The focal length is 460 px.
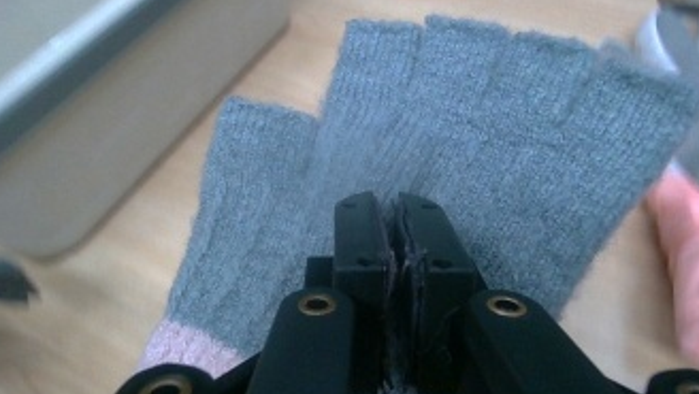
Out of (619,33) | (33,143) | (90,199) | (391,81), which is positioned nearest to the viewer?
(391,81)

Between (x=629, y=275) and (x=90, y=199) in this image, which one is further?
(x=90, y=199)

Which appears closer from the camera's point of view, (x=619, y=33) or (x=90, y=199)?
(x=90, y=199)

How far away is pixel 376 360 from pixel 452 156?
5.3cm

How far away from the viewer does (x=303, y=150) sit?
117 mm

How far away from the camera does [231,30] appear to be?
0.948ft

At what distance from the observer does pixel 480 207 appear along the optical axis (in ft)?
0.335

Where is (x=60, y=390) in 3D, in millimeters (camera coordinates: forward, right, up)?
(203, -132, -88)

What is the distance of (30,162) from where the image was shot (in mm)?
203

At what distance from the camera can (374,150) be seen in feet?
0.376

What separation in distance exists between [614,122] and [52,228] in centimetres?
24.7

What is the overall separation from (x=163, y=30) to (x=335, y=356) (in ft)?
0.760

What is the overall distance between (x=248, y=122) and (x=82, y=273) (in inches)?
6.72

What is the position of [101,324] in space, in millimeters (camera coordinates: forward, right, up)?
(221, -122, -63)

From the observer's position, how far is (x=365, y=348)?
0.077m

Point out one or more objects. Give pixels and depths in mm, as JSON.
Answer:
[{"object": "grey fingerless knit glove", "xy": [442, 160], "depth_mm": 110}]

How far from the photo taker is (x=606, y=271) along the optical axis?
211mm

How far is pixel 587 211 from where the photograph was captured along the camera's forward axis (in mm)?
98
